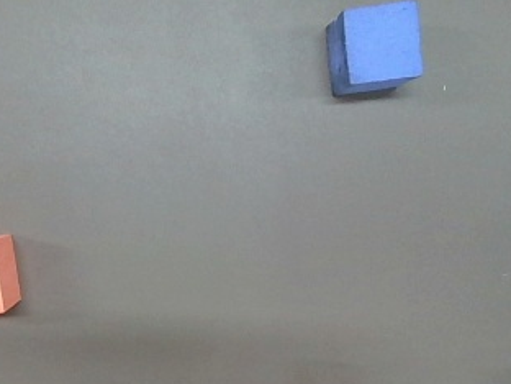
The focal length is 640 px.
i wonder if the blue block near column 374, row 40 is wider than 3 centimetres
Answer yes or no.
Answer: Yes
